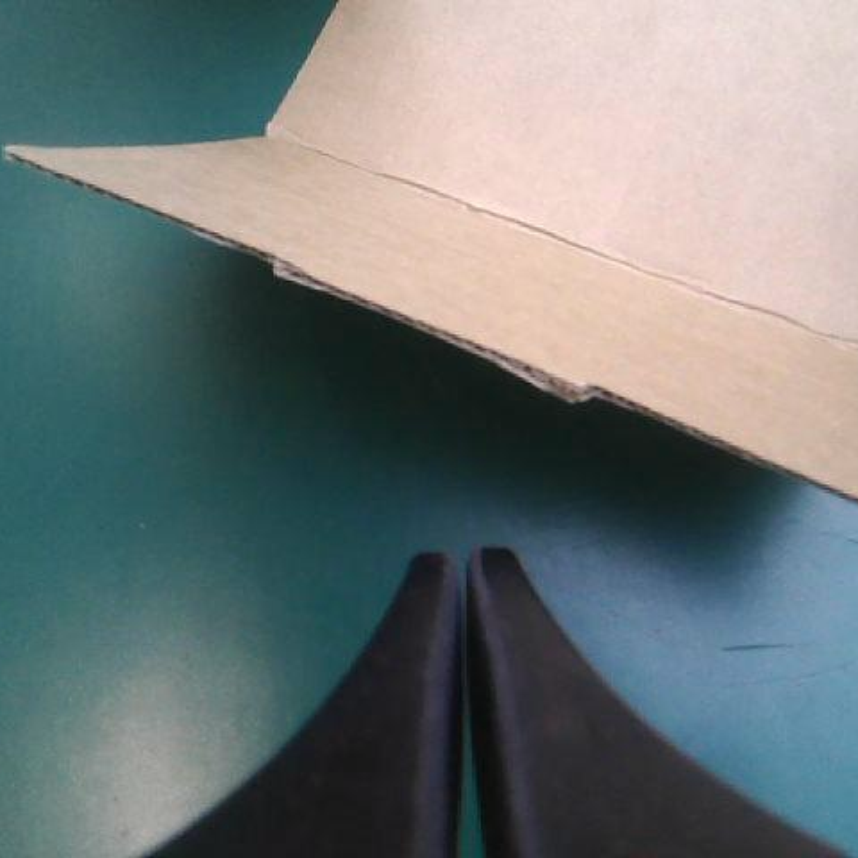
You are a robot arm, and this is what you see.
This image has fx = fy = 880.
The box seen at (637,161) is positioned to the gripper's right.
The gripper, to aim squarely at the box seen at (637,161), must move in the image up.
The camera is separated from the box seen at (637,161) by 24.1 centimeters.
